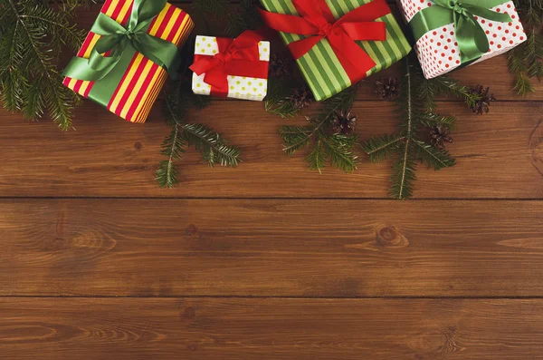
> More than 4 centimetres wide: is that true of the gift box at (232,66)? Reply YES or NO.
YES.
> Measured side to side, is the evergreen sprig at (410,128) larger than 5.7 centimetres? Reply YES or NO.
YES.
